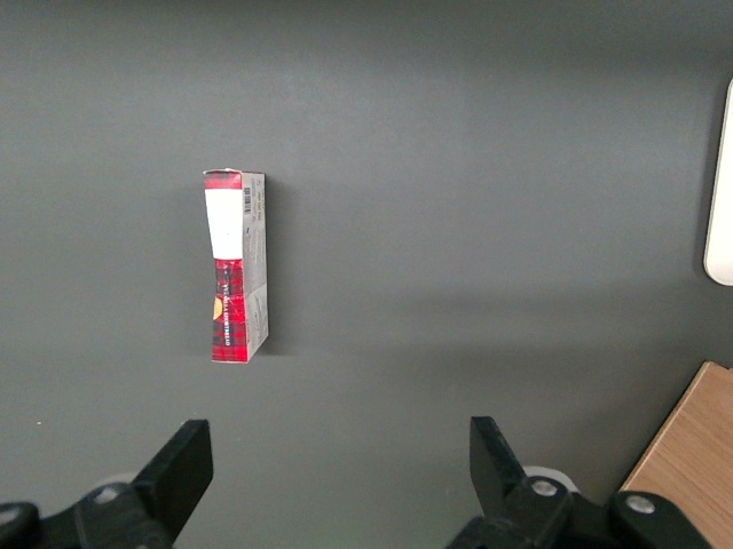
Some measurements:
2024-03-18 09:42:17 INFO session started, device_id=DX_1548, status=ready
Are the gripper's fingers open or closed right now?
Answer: The gripper is open, with its two fingers spread wide apart.
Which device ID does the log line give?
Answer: DX_1548
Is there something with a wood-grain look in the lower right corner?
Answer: Yes, a brown piece with a wood-grain look is partly visible there.
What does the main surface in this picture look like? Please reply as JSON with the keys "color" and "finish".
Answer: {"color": "grey", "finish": "plain and smooth"}
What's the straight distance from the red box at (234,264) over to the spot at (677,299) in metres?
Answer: 0.540 m
